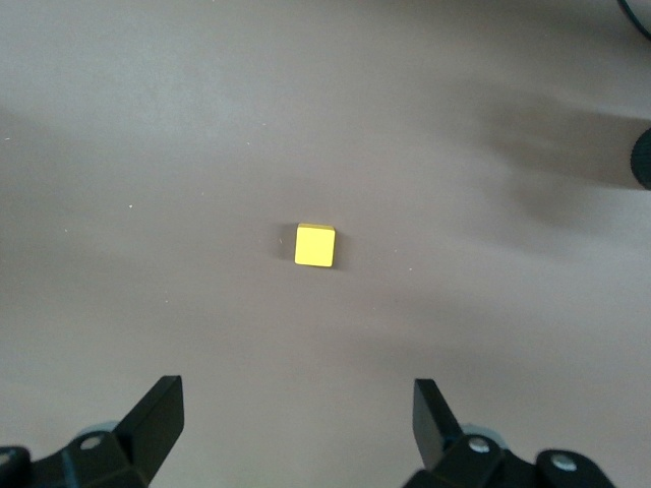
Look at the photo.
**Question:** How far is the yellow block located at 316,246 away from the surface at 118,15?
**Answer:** 40.3 cm.

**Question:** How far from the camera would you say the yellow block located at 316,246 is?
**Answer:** 51.8 cm.

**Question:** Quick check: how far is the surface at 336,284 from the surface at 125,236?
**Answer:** 31.2 cm.

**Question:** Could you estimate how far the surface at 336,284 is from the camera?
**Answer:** 57.9 cm.

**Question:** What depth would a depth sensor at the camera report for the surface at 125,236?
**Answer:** 56.5 cm.

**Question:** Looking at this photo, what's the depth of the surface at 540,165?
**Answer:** 55.2 cm.

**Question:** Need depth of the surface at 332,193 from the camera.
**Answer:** 55.7 cm.

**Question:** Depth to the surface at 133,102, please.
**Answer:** 53.4 cm.

